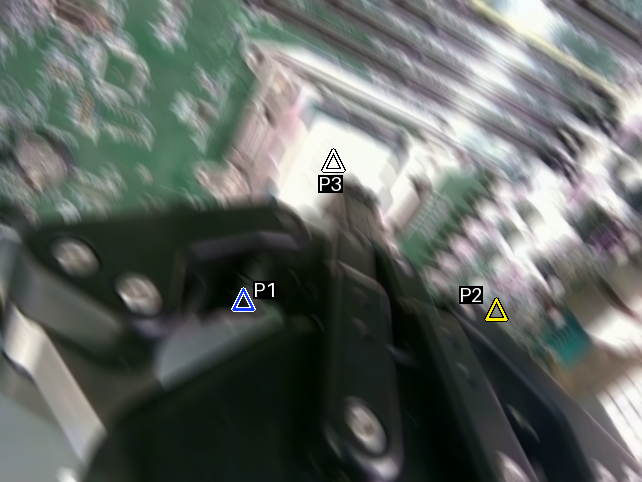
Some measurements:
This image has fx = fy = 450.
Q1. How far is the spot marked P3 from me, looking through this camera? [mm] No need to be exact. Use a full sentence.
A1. The z-distance from the camera to the spot marked P3 is 180 mm.

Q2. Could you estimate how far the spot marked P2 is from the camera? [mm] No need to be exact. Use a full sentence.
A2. From where the picture was taken, the spot marked P2 is about 234 mm away.

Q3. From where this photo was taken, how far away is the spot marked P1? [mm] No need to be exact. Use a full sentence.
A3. The distance between the lens and the spot marked P1 is 112 mm.

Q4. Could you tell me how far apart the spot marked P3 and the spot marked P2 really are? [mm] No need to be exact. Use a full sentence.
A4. The spot marked P3 and the spot marked P2 sit about 123 mm from each other.

